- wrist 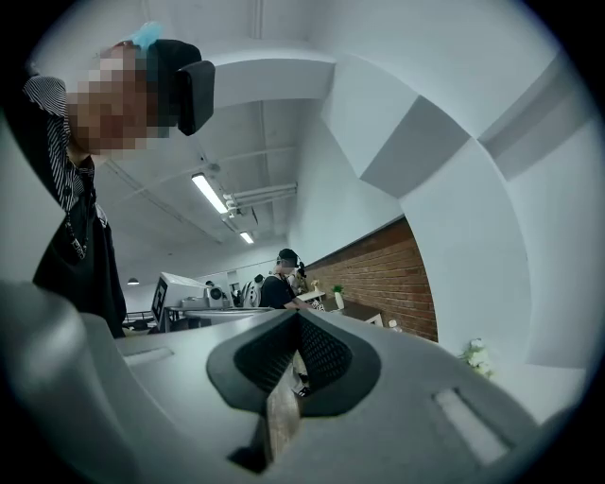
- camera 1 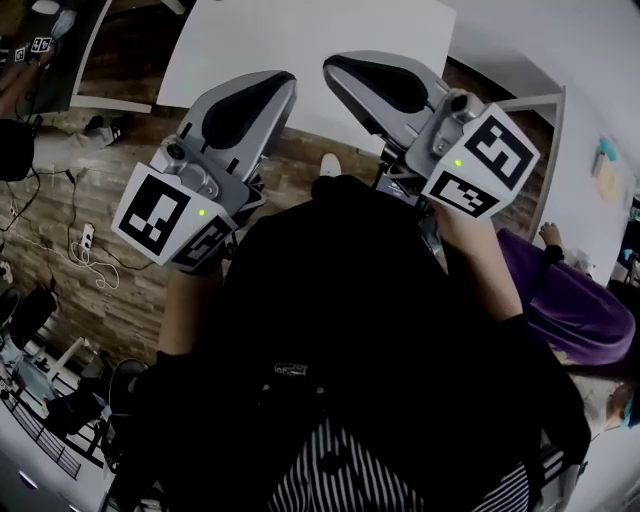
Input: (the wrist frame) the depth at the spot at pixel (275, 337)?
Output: Roughly 0.078 m from the viewpoint.
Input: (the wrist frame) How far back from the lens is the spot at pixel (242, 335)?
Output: Roughly 0.063 m from the viewpoint.
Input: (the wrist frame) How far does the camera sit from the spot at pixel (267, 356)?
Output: Somewhere near 0.070 m.
